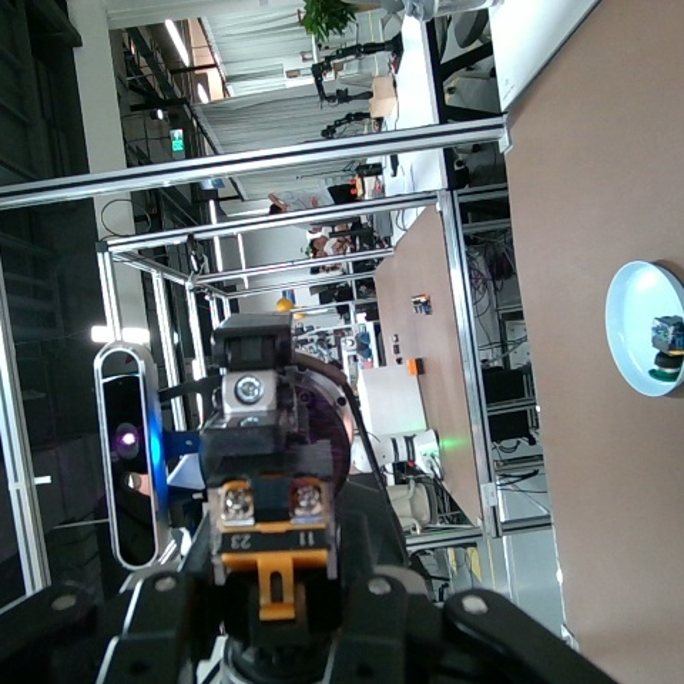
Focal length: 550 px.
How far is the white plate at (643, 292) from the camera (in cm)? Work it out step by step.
Physical size: about 17.7 cm
Opposite edges: (651, 264), (651, 395)
Size in the image = 395 - 264 = 131 px
Distance from the camera = focal length * physical size / size in the image = 550 * 17.7 / 131 = 74.3 cm
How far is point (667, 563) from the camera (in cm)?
79.2
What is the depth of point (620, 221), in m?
0.80
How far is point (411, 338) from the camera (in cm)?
290.3
